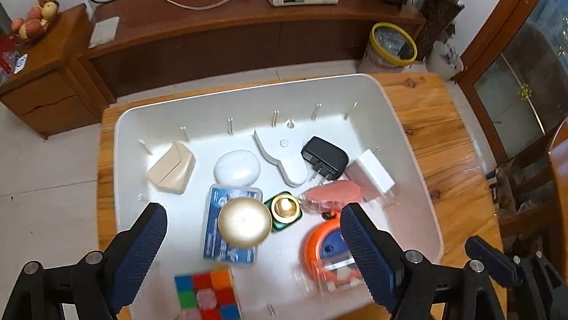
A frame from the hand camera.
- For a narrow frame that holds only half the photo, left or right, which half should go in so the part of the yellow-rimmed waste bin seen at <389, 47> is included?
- Right
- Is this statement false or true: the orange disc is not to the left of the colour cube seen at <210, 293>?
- True
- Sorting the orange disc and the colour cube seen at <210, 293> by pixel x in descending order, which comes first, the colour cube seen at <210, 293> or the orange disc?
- The orange disc
